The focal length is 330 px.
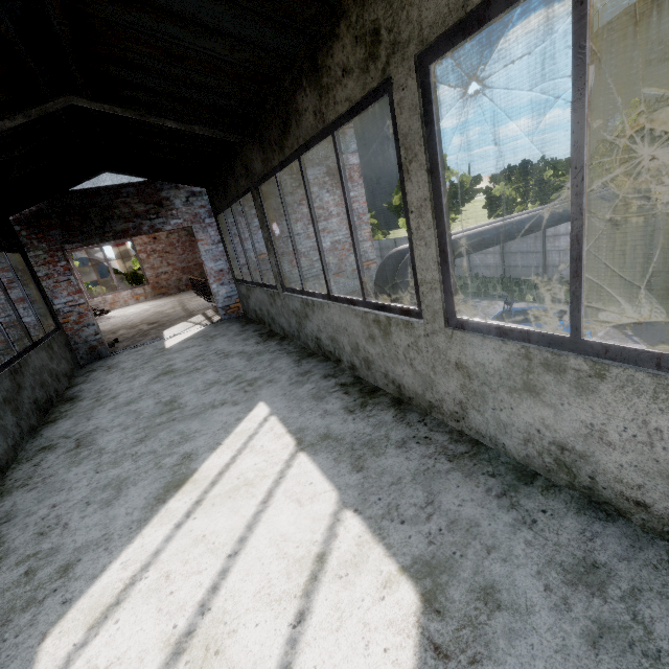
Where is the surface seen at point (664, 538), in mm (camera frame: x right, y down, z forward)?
(1457, 903, 1478)

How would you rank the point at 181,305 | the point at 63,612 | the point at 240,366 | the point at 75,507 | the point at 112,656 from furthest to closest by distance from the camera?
1. the point at 181,305
2. the point at 240,366
3. the point at 75,507
4. the point at 63,612
5. the point at 112,656

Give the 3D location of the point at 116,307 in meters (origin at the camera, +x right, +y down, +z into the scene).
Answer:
(-10.18, -1.24, 15.62)

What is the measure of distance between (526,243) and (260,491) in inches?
974

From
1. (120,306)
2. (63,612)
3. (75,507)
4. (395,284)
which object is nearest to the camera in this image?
(63,612)

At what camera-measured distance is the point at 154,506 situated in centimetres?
239

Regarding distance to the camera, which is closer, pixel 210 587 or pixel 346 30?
pixel 210 587

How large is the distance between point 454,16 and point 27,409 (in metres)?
5.58

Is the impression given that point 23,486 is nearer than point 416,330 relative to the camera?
No

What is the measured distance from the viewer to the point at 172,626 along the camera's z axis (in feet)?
5.17

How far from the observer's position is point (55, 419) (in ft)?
14.2

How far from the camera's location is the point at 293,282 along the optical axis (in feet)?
28.3

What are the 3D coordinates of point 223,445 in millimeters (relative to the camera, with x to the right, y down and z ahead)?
(-976, 976, 2932)

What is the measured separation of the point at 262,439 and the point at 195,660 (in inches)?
60.7

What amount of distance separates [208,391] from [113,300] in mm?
14489

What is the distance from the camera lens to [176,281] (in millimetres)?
16594

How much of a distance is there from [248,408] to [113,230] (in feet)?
18.1

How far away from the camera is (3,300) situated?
608cm

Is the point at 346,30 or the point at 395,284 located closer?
the point at 346,30

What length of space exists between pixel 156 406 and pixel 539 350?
13.3 feet

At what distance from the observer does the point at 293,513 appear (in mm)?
2059

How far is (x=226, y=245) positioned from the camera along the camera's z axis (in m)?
7.45

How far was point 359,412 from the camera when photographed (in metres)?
2.98
